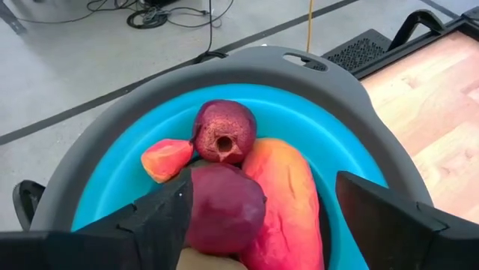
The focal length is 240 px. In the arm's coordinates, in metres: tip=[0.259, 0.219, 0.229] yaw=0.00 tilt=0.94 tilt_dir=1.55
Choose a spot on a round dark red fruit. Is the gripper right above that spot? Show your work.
Round dark red fruit: at (224, 210)
Going straight down, the gripper lands at: (260, 193)
Gap right in the image ≈ -0.018 m
Gap up in the image ≈ -0.009 m
Image right, in the arm's axes = (cos(yaw), sin(yaw)) = (cos(0.00), sin(0.00)) = (1.000, 0.000)
Image up, in the arm's axes = (-sin(yaw), cos(yaw)) = (0.000, 1.000)
Move = gap right × image right + gap up × image up = -0.018 × (1.000, 0.000) + (-0.009) × (0.000, 1.000) = (-0.018, -0.009) m
Goal = tip + move = (0.259, 0.219) + (-0.018, -0.009) = (0.241, 0.210) m
Length of the move = √((-0.018)² + (-0.009)²) = 0.02012 m
Lined up (within 0.02 m)? 0.02012 ≥ 0.02, so no
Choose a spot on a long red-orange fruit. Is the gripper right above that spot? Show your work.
Long red-orange fruit: at (283, 196)
Going straight down, the gripper lands at: (260, 193)
Gap right in the image ≈ 0.016 m
Gap up in the image ≈ 0.007 m
Image right, in the arm's axes = (cos(yaw), sin(yaw)) = (cos(0.00), sin(0.00)) = (1.000, 0.000)
Image up, in the arm's axes = (-sin(yaw), cos(yaw)) = (0.000, 1.000)
Move = gap right × image right + gap up × image up = 0.016 × (1.000, 0.000) + 0.007 × (0.000, 1.000) = (0.016, 0.007) m
Goal = tip + move = (0.259, 0.219) + (0.016, 0.007) = (0.275, 0.226) m
Length of the move = √(0.016² + 0.007²) = 0.017 m
Lined up (within 0.02 m)? 0.017 < 0.02, so yes
